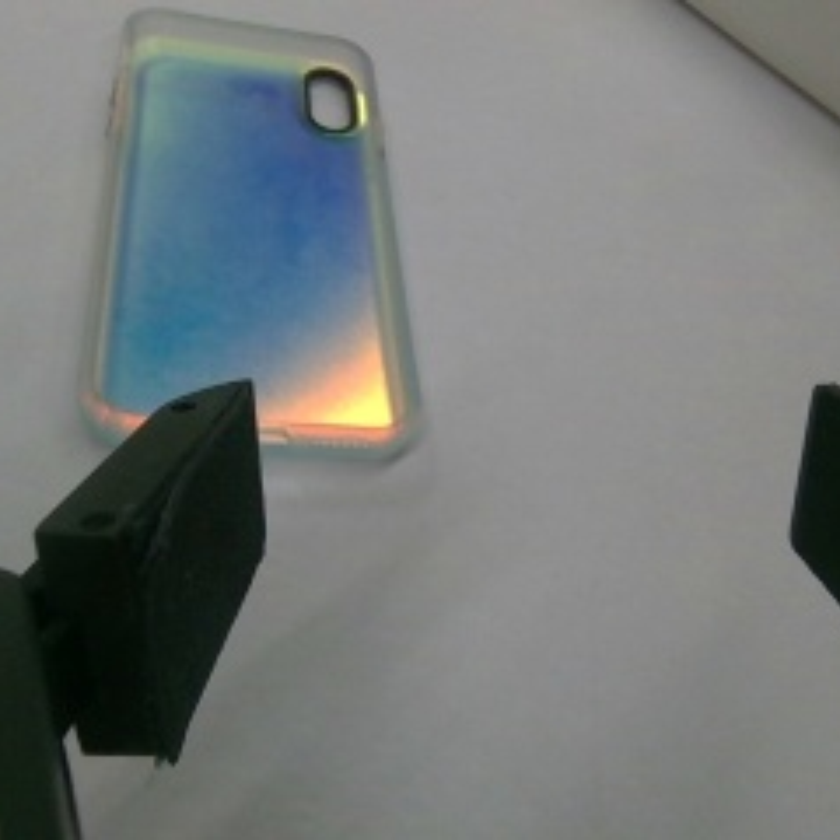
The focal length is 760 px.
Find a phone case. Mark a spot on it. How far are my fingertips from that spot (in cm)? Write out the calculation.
Where the fingertips would meet: pixel (520, 463), depth ≈ 11.2 cm
Phone case: pixel (246, 288), depth ≈ 19.0 cm
Forward = object depth - fingertip depth = 19.0 - 11.2 = 7.8 cm
Right of the fingertips ≈ -6.1 cm
Down from the fingertips ≈ -3.9 cm
Total distance = √(forward² + right² + down²) = √(7.8² + (-6.1)² + (-3.9)²) = 10.6 cm
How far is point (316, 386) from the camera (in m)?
0.181
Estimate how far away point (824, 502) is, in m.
0.097
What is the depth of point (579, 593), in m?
0.173
